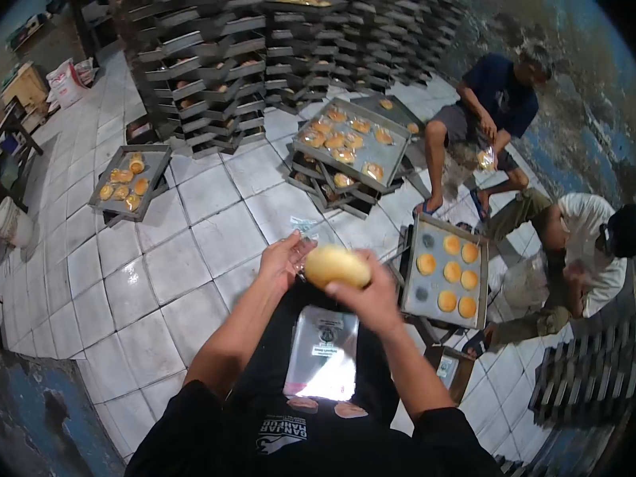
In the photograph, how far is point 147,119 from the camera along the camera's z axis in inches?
48.26

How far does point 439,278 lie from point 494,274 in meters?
0.584

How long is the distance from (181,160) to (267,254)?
1.118 meters

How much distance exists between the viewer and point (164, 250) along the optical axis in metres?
1.028

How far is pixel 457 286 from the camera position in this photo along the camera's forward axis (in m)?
0.974

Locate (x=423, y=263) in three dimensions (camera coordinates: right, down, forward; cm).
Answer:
(46.5, 10.8, 100.2)

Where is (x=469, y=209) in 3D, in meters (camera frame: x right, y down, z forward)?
(0.999, -0.191, 1.379)

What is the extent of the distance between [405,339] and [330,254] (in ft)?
0.599

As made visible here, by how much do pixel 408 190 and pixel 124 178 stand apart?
165.1 centimetres

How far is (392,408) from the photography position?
1.398 feet

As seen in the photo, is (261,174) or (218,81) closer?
(218,81)

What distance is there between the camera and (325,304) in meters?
0.492

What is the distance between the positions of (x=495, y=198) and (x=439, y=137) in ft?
2.524

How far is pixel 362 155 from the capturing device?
1.047 meters

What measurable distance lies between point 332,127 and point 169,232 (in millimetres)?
960

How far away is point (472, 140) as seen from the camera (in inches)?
41.95

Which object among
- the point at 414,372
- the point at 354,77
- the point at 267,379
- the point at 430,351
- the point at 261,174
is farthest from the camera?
the point at 354,77

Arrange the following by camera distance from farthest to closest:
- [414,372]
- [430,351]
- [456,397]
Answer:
[430,351] → [456,397] → [414,372]

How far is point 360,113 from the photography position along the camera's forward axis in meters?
1.235

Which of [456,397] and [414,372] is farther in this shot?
[456,397]

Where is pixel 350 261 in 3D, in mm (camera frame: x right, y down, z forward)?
(43, 30, 322)

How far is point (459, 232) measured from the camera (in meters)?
1.117

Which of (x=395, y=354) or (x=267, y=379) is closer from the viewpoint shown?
(x=395, y=354)
